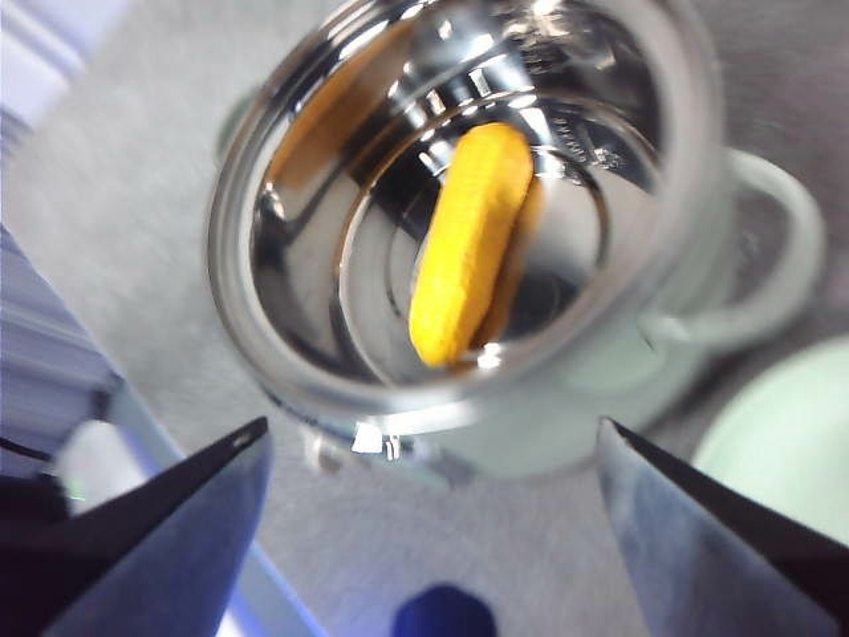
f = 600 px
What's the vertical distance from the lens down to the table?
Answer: It's 12.9 inches up.
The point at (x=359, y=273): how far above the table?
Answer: It's 2.0 inches up.
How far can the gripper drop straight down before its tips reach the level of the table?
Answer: I'd estimate 8.1 inches.
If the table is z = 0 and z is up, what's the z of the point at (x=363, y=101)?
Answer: It's 4.0 inches up.
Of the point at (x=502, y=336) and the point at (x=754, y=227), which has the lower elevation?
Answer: The point at (x=754, y=227) is lower.
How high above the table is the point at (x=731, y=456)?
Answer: Its height is 0.6 inches.
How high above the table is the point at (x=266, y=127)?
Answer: Its height is 5.3 inches.
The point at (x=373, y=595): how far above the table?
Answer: It's 0.0 inches up.
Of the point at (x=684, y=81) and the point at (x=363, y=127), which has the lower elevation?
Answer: The point at (x=363, y=127) is lower.
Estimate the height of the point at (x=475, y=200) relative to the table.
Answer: Its height is 3.5 inches.
